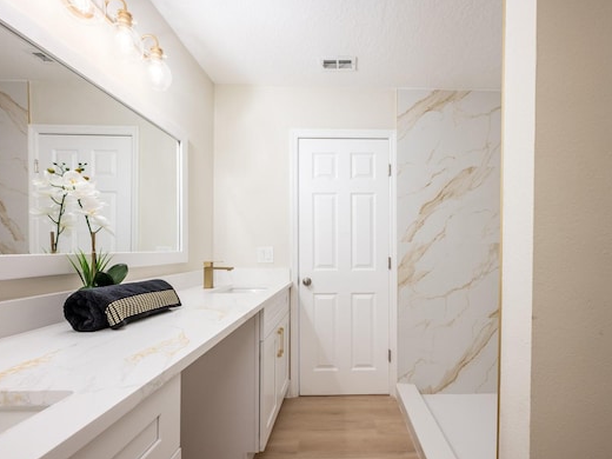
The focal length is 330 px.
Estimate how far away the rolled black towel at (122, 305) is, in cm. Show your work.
Edge pixels: (63, 313), (179, 298)
Physical span ~ 36.5 cm
Span in pixels = sqrt((179 - 63)**2 + (313 - 298)**2) = 117 px
Depth = focal length * physical span / span in pixels = 330 * 36.5 / 117 = 102.9 cm
